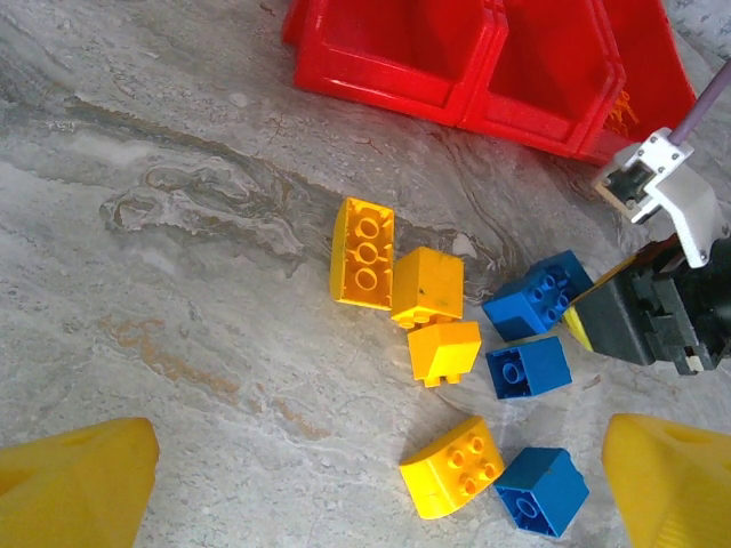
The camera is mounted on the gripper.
Operator: Suppose the blue lego located at (541, 488) gets bumped leftward in the photo. Does that move it toward the centre?
1. yes
2. no
Robot: 1. yes
Operator: Which direction should the yellow brick located at (361, 262) be nudged, right or left, to bring it sideways toward the blue lego located at (541, 488) in the picture?
1. right
2. left
Robot: 1. right
Operator: If the camera pans steadily, which direction, left or right, makes the blue brick located at (529, 305) drop out of view soonest?
1. right
2. left
Robot: 2. left
